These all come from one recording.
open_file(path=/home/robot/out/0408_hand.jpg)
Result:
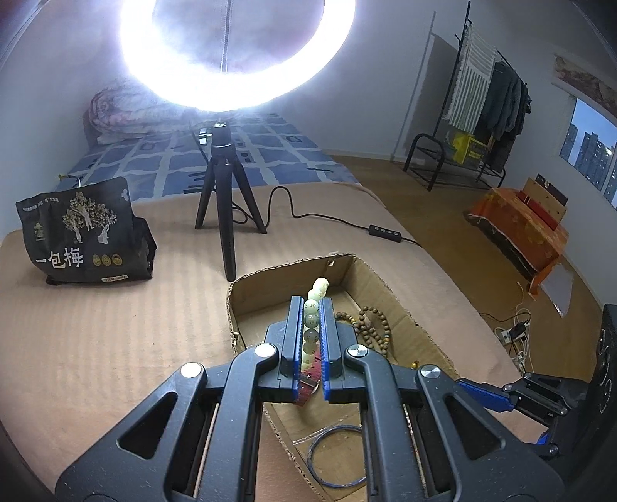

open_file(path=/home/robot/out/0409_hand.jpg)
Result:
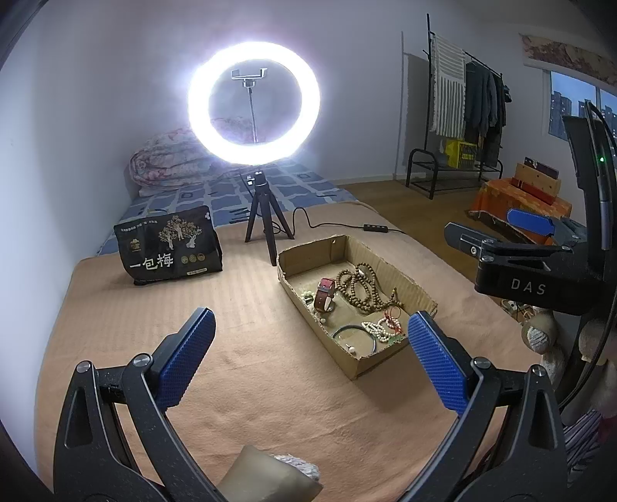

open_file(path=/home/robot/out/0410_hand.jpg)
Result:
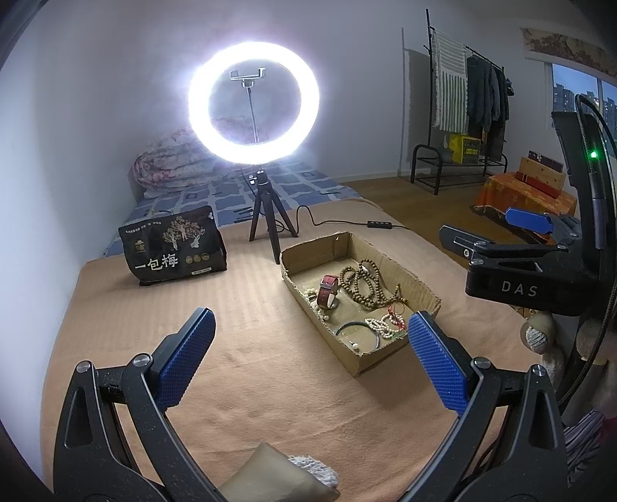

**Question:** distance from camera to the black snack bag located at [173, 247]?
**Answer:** about 450 millimetres

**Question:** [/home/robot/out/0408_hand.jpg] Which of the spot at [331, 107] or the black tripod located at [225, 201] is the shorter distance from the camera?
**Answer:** the black tripod located at [225, 201]

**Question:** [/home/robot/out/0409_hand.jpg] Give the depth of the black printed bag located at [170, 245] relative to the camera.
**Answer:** about 439 millimetres

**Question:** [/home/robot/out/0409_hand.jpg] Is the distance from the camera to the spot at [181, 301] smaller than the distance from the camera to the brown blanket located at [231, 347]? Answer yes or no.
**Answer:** no

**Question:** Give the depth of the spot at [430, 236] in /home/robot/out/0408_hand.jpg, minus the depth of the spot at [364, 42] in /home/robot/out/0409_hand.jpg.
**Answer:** -244 millimetres

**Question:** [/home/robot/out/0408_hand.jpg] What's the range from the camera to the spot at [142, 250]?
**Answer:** about 257 millimetres

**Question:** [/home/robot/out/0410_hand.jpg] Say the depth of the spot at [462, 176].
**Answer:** about 2196 millimetres

